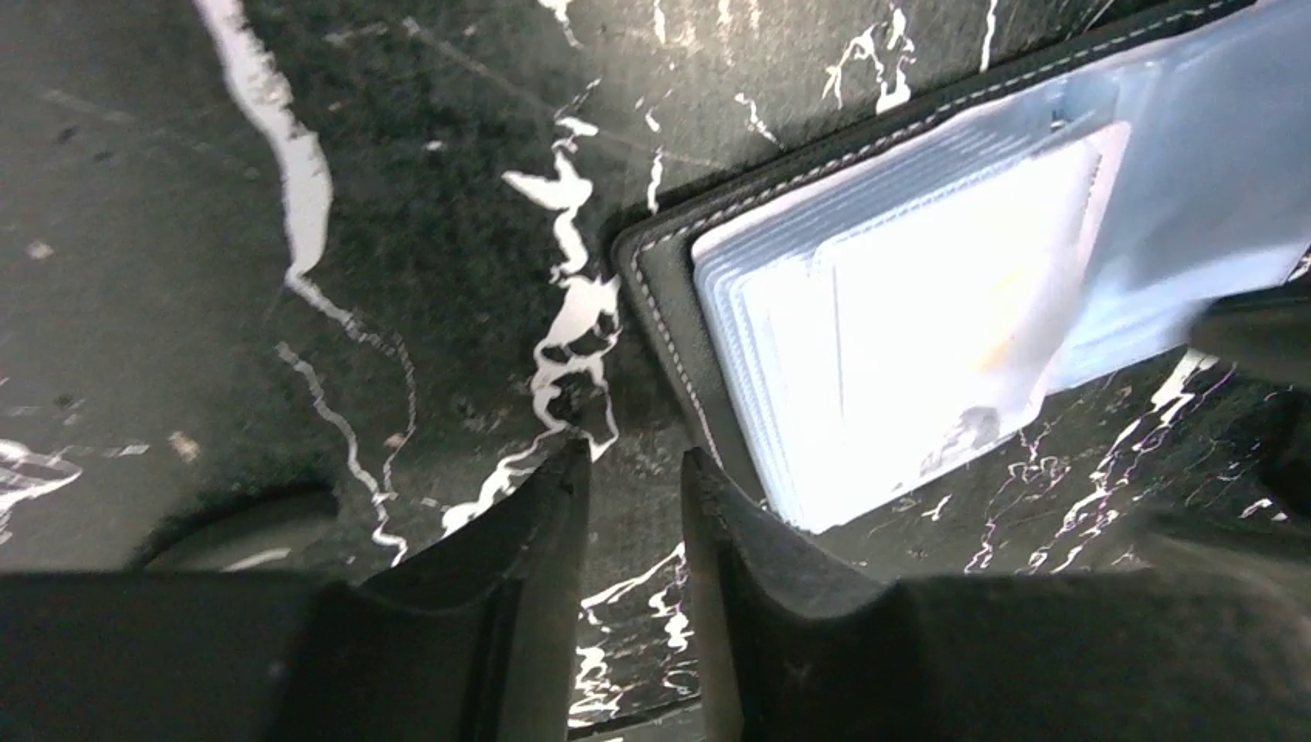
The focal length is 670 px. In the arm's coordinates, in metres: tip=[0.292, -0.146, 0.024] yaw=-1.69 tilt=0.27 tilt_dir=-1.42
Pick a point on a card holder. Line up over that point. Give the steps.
Card holder: at (1099, 88)
Spot straight below the gripper: (625, 433)
Gap right in the picture ≈ 0.078 m
Gap up in the picture ≈ 0.076 m
Picture right, in the arm's axes = (cos(yaw), sin(yaw)) = (cos(-1.69), sin(-1.69)) = (-0.119, -0.993)
Picture up, in the arm's axes = (-sin(yaw), cos(yaw)) = (0.993, -0.119)
Move = gap right × picture right + gap up × picture up = 0.078 × (-0.119, -0.993) + 0.076 × (0.993, -0.119) = (0.066, -0.086) m
New position = tip + move = (0.292, -0.146) + (0.066, -0.086) = (0.358, -0.232) m
Distance to move = √(0.066² + (-0.086)²) = 0.108 m
Lined up already (within 0.02 m)? 0.108 ≥ 0.02, so no
